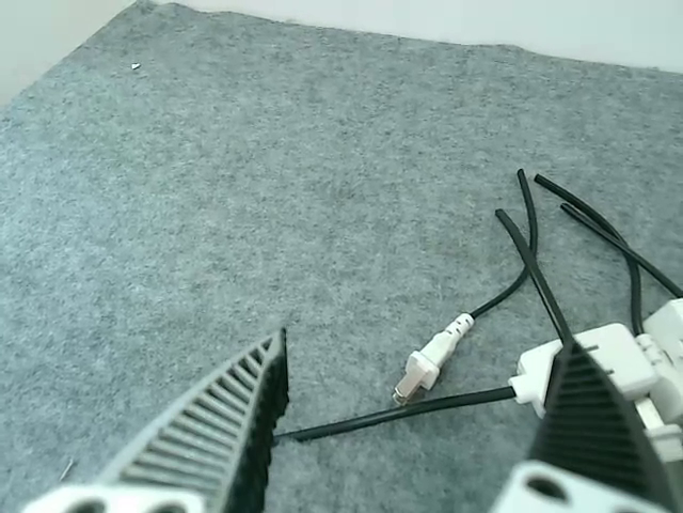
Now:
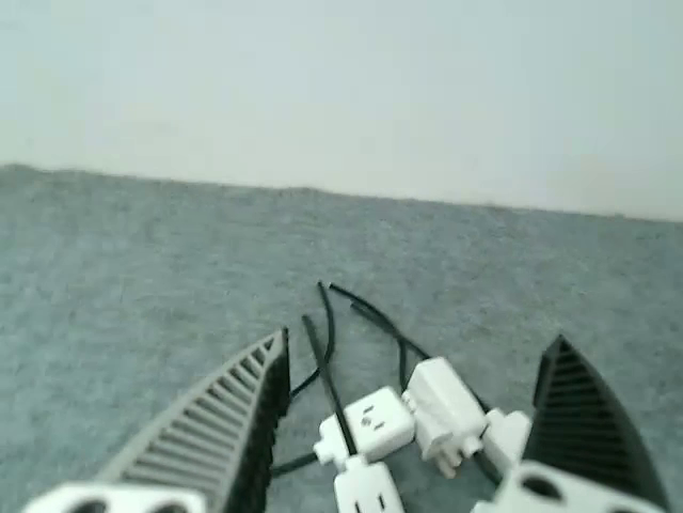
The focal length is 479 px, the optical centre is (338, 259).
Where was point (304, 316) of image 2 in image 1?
[499, 212]
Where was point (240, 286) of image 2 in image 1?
[417, 166]
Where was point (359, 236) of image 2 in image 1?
[575, 115]
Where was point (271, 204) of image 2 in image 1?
[458, 64]
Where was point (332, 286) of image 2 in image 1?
[537, 179]
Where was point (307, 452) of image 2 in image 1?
[501, 385]
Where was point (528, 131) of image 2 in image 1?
out of view
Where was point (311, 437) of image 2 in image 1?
[504, 367]
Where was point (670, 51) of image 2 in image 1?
out of view
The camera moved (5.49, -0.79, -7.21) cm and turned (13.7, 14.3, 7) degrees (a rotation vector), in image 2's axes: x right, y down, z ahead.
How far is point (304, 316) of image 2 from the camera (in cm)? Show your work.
Match in image 1: (499, 212)
Lens distortion: small
With the camera's turn undone = (499, 212) rotated by (-13.7, -14.3, -7) degrees = (374, 316)
Parallax in x = 374 - 304 = 70 px
Pixels from centre = 374 - 338 = 36 px
Depth = (focal length × move right - pixels from centre × move ahead) / parallax = (479 × 5.49 - 36 × (-7.21)) / 70 = (2629.71 - (-259.56)) / 70 = 2889.27 / 70 = 41.3 cm
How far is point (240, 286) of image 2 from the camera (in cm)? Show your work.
Match in image 1: (417, 166)
Lens distortion: small
With the camera's turn undone = (417, 166) rotated by (-13.7, -14.3, -7) degrees = (291, 281)
Parallax in x = 291 - 240 = 51 px
Pixels from centre = 291 - 338 = -47 px
Depth = (focal length × move right - pixels from centre × move ahead) / parallax = (479 × 5.49 - (-47) × (-7.21)) / 51 = (2629.71 - 338.87) / 51 = 2290.84 / 51 = 44.9 cm
